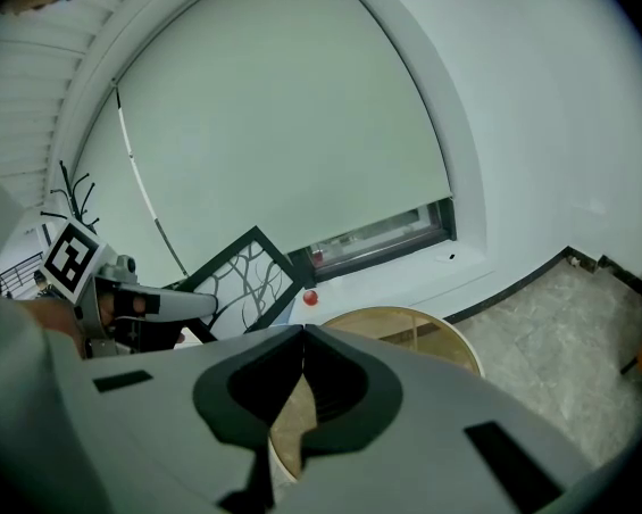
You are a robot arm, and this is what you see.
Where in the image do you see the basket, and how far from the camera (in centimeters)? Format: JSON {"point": null, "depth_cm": null}
